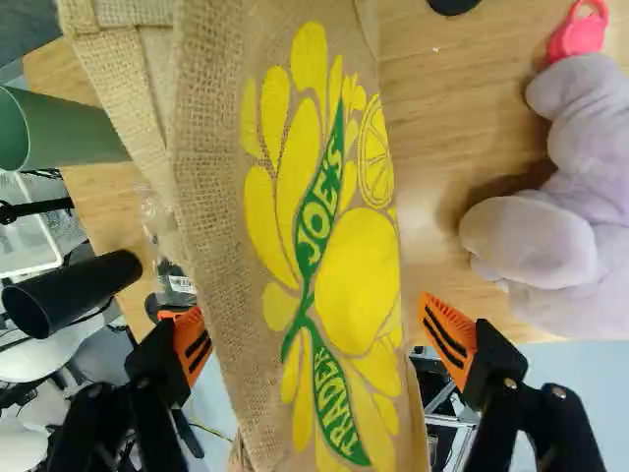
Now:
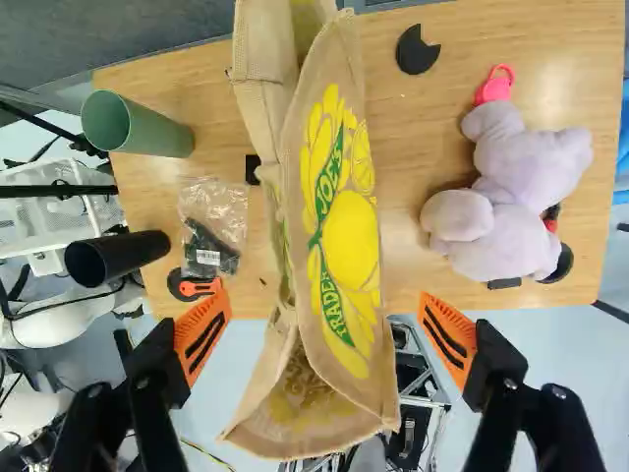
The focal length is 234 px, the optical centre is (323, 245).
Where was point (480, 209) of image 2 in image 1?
[571, 239]
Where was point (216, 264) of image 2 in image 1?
[193, 292]
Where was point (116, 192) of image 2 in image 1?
[72, 205]
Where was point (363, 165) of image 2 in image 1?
[377, 166]
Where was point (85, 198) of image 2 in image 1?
[36, 217]
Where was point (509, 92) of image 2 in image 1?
[604, 40]
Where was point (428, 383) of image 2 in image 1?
[453, 396]
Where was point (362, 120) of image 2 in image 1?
[374, 93]
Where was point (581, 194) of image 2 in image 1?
out of view
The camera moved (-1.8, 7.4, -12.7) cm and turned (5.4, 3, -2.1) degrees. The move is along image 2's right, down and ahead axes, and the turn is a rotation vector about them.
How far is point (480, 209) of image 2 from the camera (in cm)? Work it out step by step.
Same point in image 1: (571, 239)
Lens distortion: too large to triangulate
Depth ~ 33.3 cm
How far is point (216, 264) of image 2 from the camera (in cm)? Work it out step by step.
Same point in image 1: (193, 292)
Lens distortion: small
With the camera's turn undone = (193, 292) rotated by (-5.4, -3, 2.1) degrees = (171, 312)
Disparity in y = 312 - 264 = 48 px
Pixels from centre = 312 - 245 = 67 px
Depth = (focal length * move down - pixels from centre * move ahead) / disparity = (234 * 7.4 - 67 * (-12.7)) / 48 = (1731.6 - (-850.9)) / 48 = 2582.5 / 48 = 53.8 cm
